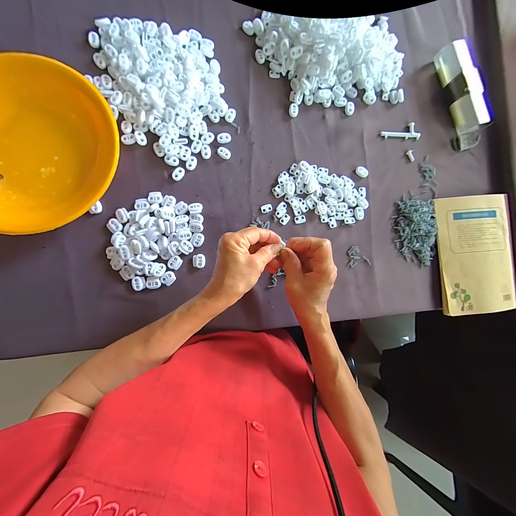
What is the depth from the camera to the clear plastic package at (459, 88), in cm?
39.6
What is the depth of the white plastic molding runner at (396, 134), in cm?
39.8
